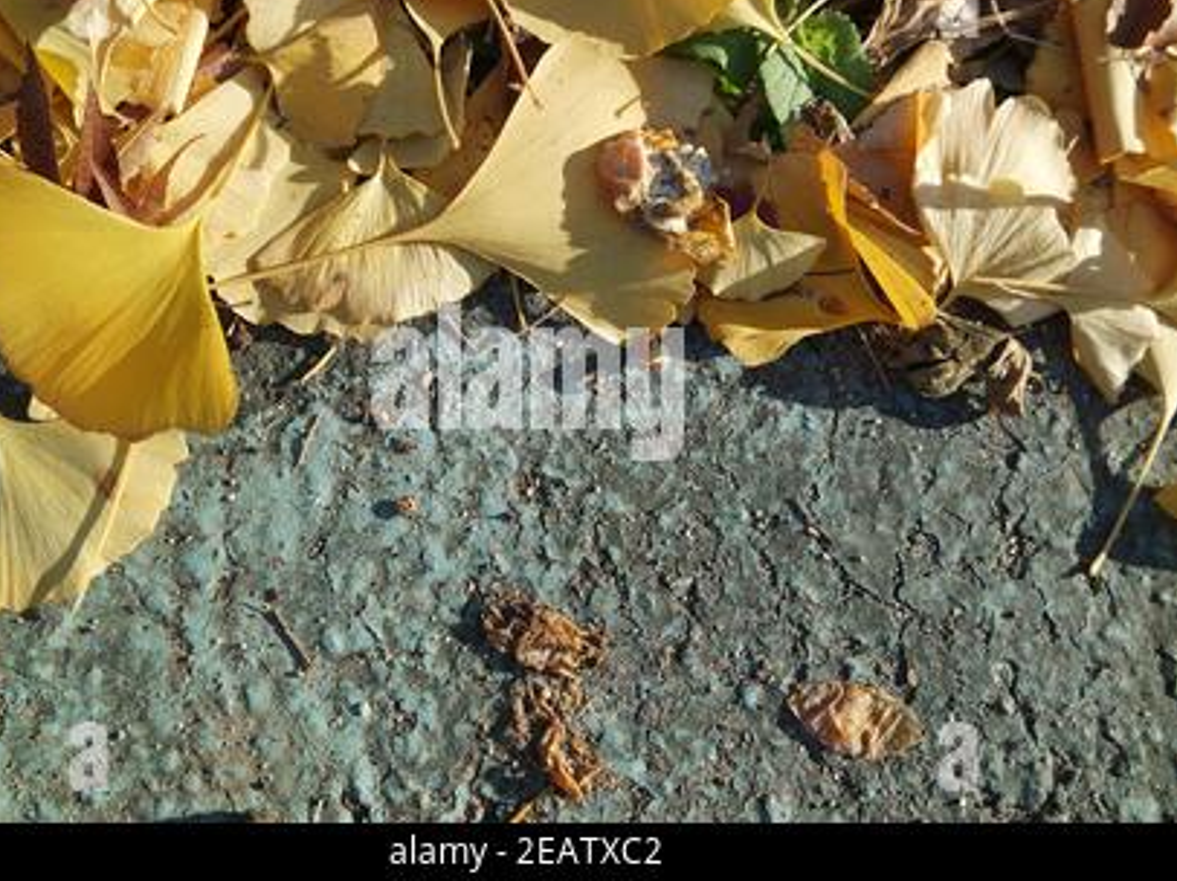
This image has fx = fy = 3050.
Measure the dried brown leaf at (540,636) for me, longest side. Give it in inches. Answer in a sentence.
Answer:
The estimate for the length of the dried brown leaf at (540,636) is 0.9 inches.
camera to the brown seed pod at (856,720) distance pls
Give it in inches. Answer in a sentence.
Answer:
The distance between the lens and the brown seed pod at (856,720) is 23.1 inches.
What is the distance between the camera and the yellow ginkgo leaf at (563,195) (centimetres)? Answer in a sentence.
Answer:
Looking through the camera, the yellow ginkgo leaf at (563,195) is about 58.4 centimetres away.
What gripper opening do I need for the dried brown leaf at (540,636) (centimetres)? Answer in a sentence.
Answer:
In reality, the dried brown leaf at (540,636) is 1.2 centimetres wide.
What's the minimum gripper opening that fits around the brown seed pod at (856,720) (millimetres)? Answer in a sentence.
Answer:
Side to side, the width of the brown seed pod at (856,720) is about 14 millimetres.
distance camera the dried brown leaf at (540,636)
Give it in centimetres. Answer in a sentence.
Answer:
Relative to the camera, the dried brown leaf at (540,636) sits at a depth of 58.4 centimetres.
